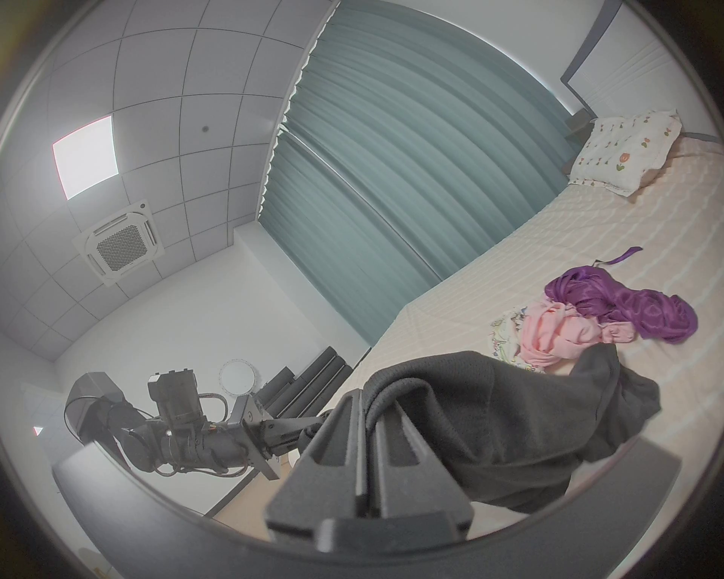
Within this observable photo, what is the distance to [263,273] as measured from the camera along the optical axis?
2.777m

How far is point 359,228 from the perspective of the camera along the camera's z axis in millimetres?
2001

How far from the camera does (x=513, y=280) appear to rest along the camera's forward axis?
0.615 meters

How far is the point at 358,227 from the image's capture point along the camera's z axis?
200.2 cm

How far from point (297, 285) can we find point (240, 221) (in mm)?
1427

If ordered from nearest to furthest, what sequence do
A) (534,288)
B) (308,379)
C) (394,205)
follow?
(534,288) < (394,205) < (308,379)

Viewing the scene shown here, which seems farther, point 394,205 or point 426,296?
point 394,205

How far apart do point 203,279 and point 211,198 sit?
4.020 ft

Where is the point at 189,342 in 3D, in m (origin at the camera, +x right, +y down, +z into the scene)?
(-2.284, 0.702, 2.026)

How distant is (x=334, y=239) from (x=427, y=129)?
1.502m

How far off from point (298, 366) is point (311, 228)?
6.195ft

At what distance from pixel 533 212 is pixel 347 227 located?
1728 mm

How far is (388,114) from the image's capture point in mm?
1252

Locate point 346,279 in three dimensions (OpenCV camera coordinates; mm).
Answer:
(-191, -134, 2502)

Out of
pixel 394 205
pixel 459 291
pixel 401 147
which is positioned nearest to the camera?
pixel 459 291

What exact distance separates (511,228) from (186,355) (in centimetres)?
373.4

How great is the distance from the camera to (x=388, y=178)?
156.6 centimetres

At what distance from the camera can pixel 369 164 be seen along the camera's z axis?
1.580 metres

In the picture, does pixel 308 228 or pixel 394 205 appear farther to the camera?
pixel 308 228

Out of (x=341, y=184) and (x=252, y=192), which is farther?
(x=252, y=192)

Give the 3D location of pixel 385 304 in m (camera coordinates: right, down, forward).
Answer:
(0.290, 0.170, 2.351)

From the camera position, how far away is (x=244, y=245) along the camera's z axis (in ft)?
9.005

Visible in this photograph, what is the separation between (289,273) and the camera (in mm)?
2864
